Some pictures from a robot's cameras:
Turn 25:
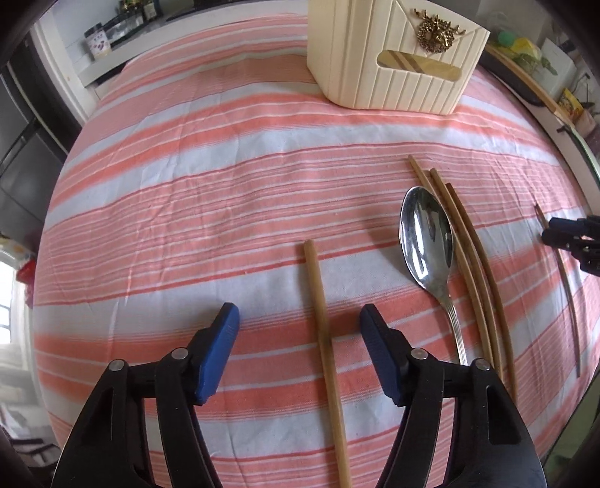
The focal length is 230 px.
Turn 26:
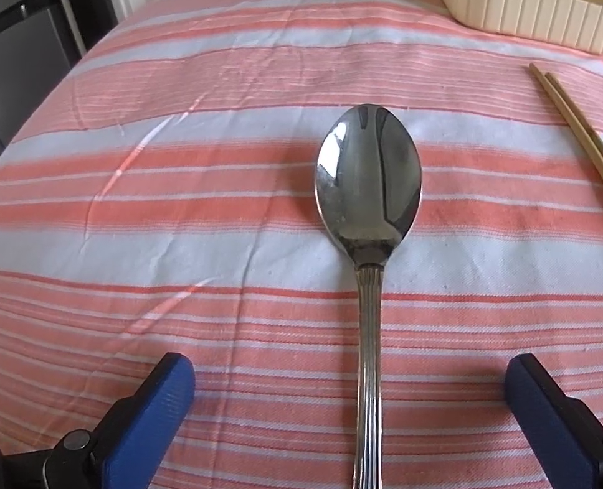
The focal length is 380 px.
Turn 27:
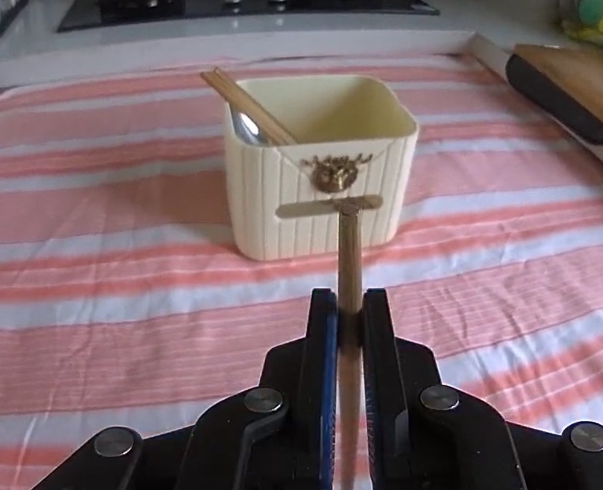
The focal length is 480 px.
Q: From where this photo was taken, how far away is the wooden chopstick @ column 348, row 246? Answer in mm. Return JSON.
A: {"result_mm": 136}
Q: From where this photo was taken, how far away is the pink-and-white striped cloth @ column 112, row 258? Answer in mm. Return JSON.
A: {"result_mm": 435}
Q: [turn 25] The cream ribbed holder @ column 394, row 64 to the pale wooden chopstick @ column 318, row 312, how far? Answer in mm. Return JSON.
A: {"result_mm": 201}
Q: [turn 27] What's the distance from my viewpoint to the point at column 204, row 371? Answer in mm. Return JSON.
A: {"result_mm": 363}
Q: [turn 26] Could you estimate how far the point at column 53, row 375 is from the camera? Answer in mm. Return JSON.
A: {"result_mm": 116}
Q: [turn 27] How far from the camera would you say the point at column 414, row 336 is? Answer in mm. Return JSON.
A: {"result_mm": 396}
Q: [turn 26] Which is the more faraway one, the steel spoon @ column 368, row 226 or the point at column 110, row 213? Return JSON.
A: {"result": "point at column 110, row 213"}
